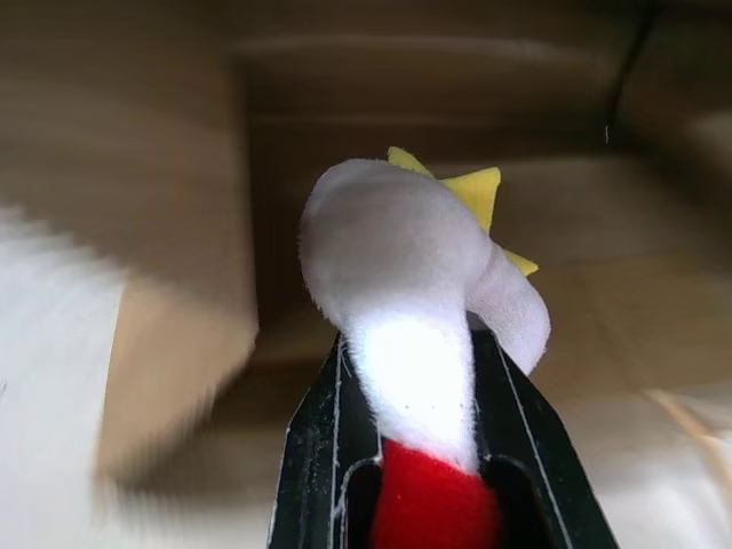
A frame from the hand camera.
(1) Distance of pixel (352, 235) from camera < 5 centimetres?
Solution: no
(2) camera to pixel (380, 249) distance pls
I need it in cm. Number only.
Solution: 6.9
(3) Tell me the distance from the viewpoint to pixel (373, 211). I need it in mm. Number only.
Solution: 74
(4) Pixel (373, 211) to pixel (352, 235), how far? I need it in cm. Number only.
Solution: 0.5
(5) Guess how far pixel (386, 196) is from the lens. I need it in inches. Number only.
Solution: 3.0
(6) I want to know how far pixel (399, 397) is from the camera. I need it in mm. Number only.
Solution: 63
